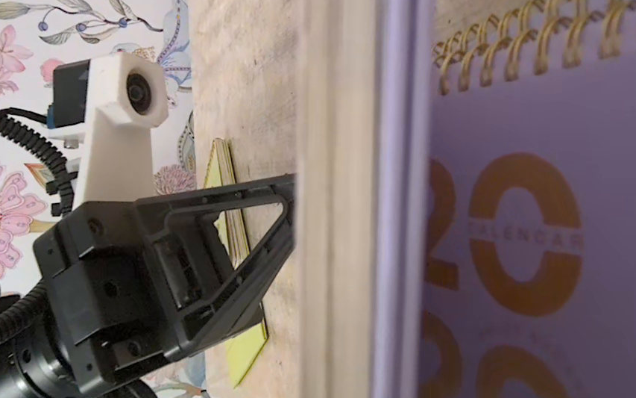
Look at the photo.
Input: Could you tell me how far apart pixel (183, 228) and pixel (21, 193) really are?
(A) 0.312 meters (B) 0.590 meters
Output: (B) 0.590 meters
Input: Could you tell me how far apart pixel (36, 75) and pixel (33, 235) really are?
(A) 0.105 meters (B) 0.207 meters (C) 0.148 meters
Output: (B) 0.207 meters
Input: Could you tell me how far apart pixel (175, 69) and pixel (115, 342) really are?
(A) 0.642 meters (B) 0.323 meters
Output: (A) 0.642 meters
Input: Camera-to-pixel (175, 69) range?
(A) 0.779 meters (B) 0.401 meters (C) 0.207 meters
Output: (A) 0.779 meters
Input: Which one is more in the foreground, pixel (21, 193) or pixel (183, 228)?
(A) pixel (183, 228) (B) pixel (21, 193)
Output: (A) pixel (183, 228)
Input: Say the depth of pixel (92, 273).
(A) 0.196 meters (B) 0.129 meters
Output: (A) 0.196 meters
